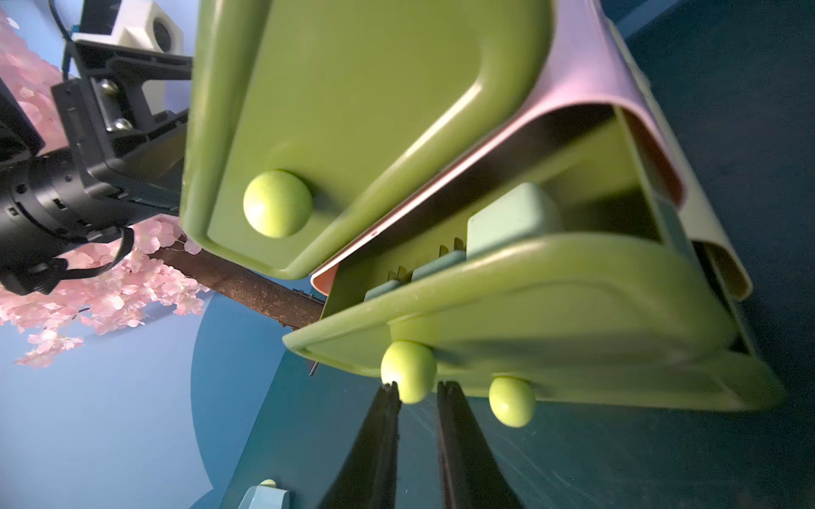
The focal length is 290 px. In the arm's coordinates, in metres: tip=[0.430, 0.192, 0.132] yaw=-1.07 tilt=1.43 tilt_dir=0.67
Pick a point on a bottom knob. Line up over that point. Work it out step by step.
Bottom knob: at (512, 401)
Where the gripper would land: (594, 485)
Error right in the picture ~ -0.002 m
Error up in the picture ~ 0.023 m
Picture right, in the arm's axes = (cos(yaw), sin(yaw)) = (cos(-1.07), sin(-1.07)) = (0.480, -0.877)
Picture up, in the arm's axes = (-sin(yaw), cos(yaw)) = (0.877, 0.480)
Move = error right * picture right + error up * picture up = -0.002 * (0.480, -0.877) + 0.023 * (0.877, 0.480) = (0.019, 0.013) m
Target = tip + move = (0.430, 0.192) + (0.019, 0.013) = (0.449, 0.205) m
Length of the move = sqrt(0.019**2 + 0.013**2) = 0.023 m
Lined up already (within 0.02 m)? 0.023 >= 0.02, so no
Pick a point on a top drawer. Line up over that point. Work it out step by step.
Top drawer: at (352, 132)
Where the gripper would land: (594, 485)
Error right in the picture ~ 0.041 m (as if seen from straight overhead; perspective puts the point's pixel left of the landing spot)
Error up in the picture ~ 0.041 m
Picture right, in the arm's axes = (cos(yaw), sin(yaw)) = (cos(-1.07), sin(-1.07)) = (0.480, -0.877)
Picture up, in the arm's axes = (-sin(yaw), cos(yaw)) = (0.877, 0.480)
Move = error right * picture right + error up * picture up = 0.041 * (0.480, -0.877) + 0.041 * (0.877, 0.480) = (0.056, -0.016) m
Target = tip + move = (0.430, 0.192) + (0.056, -0.016) = (0.486, 0.176) m
Length of the move = sqrt(0.056**2 + (-0.016)**2) = 0.058 m
Lined up already (within 0.02 m)? 0.058 >= 0.02, so no
